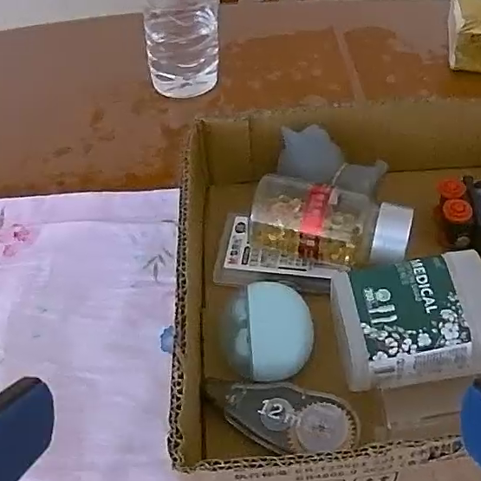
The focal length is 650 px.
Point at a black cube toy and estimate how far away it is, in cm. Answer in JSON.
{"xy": [478, 214], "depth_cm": 39.2}
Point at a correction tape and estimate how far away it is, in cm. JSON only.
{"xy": [292, 418], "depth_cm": 32.6}
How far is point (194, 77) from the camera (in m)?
0.554
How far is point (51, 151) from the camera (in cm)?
52.2
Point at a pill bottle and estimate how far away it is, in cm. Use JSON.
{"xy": [331, 218], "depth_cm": 36.1}
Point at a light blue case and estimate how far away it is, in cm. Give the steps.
Pixel: (268, 328)
Endpoints: (266, 281), (266, 382)
Span in the image = 382 - 281 = 101 px
Physical span ~ 5.7 cm
Depth = focal length * physical span / span in the image = 650 * 5.7 / 101 = 36.7 cm
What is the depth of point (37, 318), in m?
0.399
